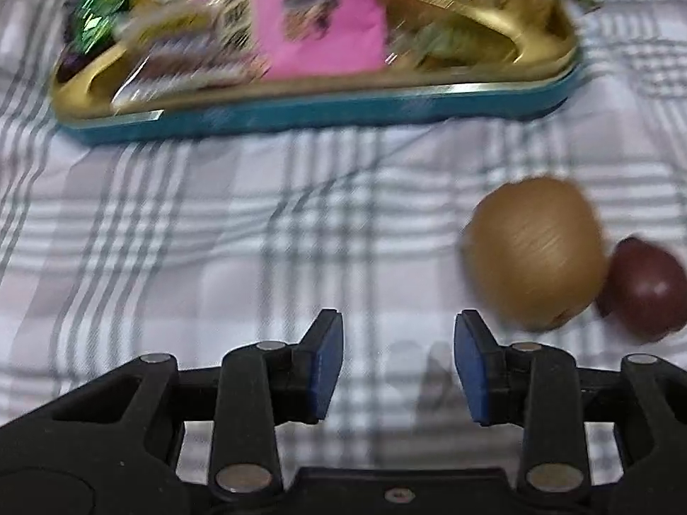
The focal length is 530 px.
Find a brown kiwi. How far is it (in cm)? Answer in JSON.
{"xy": [536, 263], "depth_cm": 18.3}
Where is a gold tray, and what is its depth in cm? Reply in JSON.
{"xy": [532, 56], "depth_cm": 24.8}
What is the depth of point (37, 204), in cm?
23.8
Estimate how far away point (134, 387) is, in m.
0.085
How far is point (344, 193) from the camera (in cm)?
23.3
